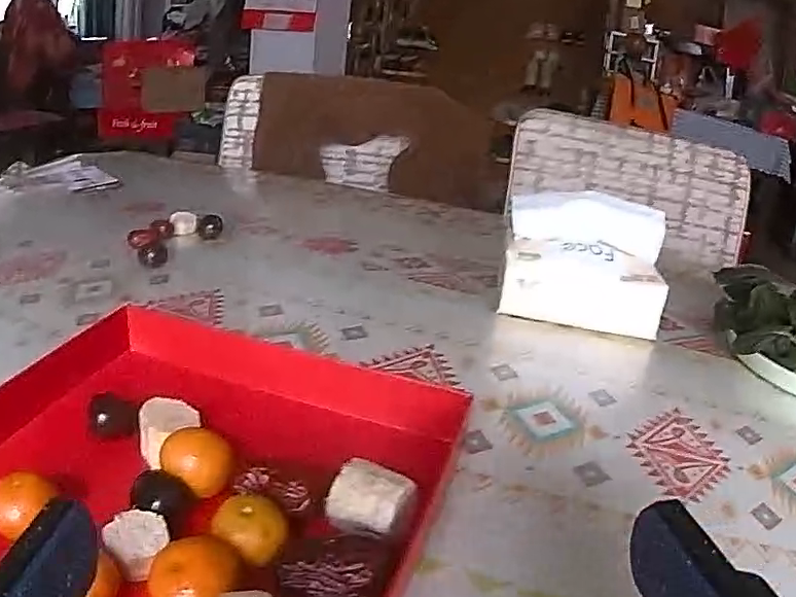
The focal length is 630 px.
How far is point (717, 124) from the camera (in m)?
2.471
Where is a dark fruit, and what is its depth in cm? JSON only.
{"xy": [154, 491], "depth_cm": 26.4}
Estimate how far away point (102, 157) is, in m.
0.925
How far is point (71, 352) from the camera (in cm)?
35.2
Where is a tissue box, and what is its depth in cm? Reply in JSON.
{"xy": [572, 282], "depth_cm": 48.5}
